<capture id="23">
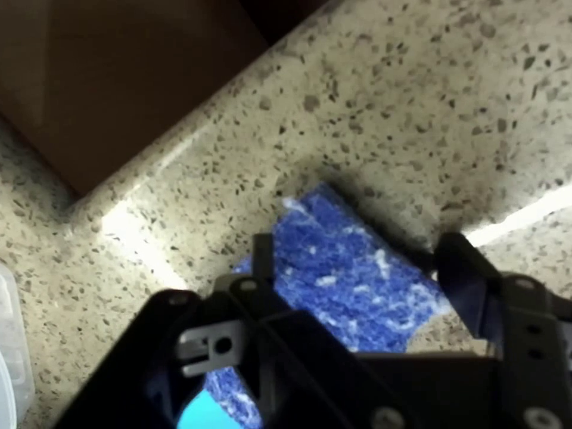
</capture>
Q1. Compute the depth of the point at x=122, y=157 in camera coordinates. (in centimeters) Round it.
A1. ~28 cm

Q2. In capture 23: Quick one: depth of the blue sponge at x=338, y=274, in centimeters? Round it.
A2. ~15 cm

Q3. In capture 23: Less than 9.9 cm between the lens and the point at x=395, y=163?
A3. no

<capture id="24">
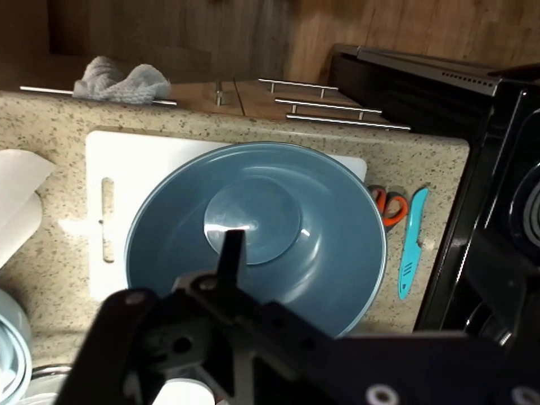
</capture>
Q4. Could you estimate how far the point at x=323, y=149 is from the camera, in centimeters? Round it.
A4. ~56 cm

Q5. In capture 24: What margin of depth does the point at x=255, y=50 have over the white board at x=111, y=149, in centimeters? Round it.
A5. ~77 cm

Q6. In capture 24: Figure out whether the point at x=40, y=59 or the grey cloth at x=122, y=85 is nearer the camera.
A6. the grey cloth at x=122, y=85

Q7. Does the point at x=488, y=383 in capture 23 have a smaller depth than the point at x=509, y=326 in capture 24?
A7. yes

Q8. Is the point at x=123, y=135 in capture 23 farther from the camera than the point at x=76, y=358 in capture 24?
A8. yes

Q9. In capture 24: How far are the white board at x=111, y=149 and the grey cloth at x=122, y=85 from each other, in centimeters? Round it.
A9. ~11 cm

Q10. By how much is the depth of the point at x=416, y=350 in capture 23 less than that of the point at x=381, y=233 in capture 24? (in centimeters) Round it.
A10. 28 cm

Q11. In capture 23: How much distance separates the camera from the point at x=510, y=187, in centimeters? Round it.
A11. ~15 cm

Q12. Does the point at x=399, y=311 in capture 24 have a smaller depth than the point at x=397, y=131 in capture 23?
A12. no

